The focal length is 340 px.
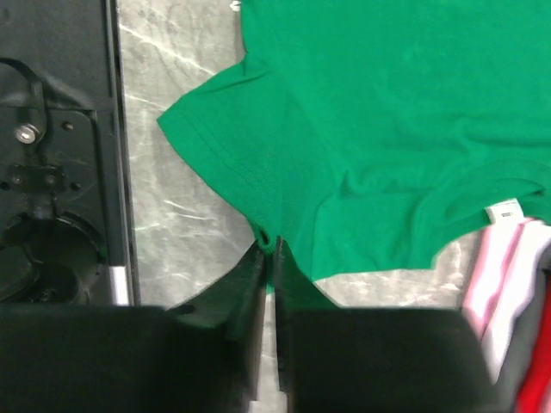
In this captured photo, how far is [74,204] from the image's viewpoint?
23.1cm

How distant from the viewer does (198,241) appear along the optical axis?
0.28 m

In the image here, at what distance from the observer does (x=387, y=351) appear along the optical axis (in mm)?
31

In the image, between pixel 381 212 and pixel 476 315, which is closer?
pixel 381 212

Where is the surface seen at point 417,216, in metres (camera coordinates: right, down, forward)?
(0.127, 0.011, 0.318)

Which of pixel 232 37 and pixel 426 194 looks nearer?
pixel 232 37

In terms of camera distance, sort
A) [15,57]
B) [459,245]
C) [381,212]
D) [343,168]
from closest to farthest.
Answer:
[15,57]
[343,168]
[381,212]
[459,245]

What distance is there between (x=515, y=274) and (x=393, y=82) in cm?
23.8

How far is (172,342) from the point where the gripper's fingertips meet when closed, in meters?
0.12

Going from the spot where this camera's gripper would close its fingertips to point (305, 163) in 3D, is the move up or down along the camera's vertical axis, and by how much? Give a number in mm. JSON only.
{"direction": "up", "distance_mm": 51}

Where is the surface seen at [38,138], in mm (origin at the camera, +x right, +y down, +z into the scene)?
(-155, -42, 212)

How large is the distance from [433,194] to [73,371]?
32.6cm

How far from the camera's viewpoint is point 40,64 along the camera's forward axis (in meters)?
0.20

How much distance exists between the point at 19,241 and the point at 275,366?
0.16 m

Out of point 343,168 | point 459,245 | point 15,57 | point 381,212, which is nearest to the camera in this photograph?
point 15,57

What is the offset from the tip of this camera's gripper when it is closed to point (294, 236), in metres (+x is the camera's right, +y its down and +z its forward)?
(0.016, 0.007, 0.127)

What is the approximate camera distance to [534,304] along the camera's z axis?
1.137 ft

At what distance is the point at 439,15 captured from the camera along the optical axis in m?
0.25

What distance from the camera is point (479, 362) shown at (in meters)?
0.03

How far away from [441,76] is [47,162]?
298 millimetres

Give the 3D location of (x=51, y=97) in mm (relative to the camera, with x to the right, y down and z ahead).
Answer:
(-145, -67, 210)

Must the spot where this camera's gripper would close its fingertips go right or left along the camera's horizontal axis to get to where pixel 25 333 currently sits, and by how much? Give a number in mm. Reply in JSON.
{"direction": "left", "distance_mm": 20}

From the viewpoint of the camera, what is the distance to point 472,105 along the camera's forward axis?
291mm

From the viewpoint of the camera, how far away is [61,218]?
0.22 m

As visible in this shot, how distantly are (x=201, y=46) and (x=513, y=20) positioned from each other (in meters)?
0.25

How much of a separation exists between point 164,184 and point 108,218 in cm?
4.7
